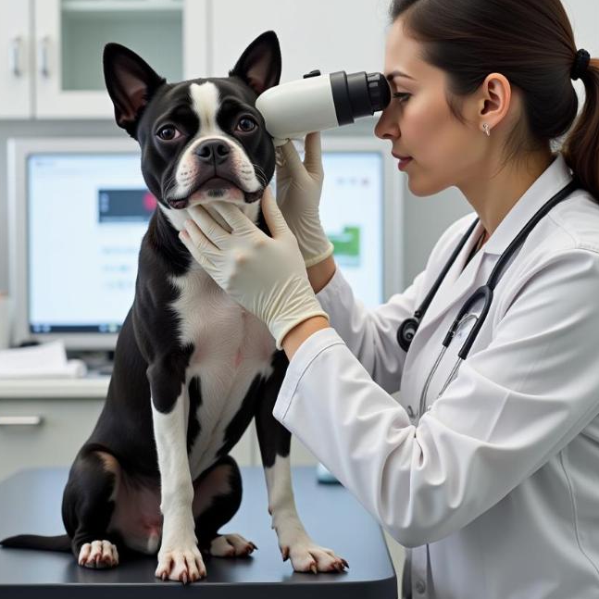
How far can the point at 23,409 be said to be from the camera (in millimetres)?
2541

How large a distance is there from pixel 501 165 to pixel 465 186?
0.21 ft

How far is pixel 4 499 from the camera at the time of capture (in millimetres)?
1428

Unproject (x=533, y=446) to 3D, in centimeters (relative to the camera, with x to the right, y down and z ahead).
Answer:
(25, 16, 101)

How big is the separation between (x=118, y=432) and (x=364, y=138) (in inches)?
73.0

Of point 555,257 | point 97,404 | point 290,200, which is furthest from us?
point 97,404

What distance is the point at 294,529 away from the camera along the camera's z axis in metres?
1.11

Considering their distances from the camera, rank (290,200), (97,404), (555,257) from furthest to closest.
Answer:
(97,404) → (290,200) → (555,257)

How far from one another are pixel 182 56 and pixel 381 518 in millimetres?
2286

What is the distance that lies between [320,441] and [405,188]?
1.99 metres

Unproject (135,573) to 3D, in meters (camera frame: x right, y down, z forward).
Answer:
(-0.18, 0.31, 1.05)

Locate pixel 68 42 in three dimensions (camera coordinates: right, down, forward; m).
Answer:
(-0.72, -0.80, 2.96)

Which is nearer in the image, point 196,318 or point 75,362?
point 196,318

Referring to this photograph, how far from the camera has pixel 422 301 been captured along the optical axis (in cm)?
153

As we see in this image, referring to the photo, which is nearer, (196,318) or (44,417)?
(196,318)

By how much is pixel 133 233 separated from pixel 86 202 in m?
0.18

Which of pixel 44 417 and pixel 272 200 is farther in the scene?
pixel 44 417

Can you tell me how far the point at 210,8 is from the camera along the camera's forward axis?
2.81 meters

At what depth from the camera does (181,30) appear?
9.99ft

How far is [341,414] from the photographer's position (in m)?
1.05

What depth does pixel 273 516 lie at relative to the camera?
3.72 ft

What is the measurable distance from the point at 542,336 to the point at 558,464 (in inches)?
6.4

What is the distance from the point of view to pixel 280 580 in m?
1.03
